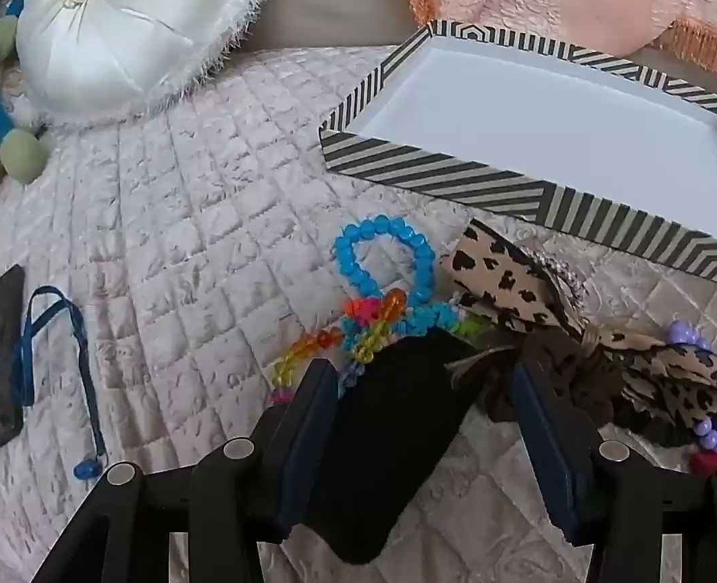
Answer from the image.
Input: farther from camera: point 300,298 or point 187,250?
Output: Point 187,250
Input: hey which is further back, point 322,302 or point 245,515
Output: Point 322,302
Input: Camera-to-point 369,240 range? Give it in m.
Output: 0.245 m
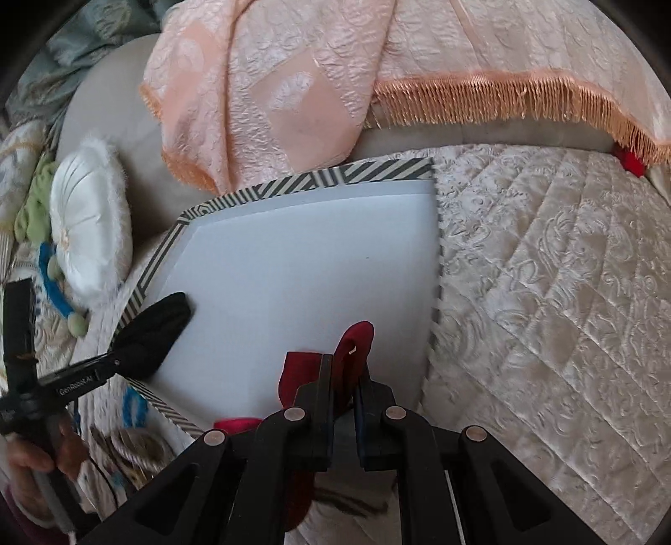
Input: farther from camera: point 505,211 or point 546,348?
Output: Point 505,211
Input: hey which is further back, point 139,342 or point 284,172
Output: Point 284,172
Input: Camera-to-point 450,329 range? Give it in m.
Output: 0.139 m
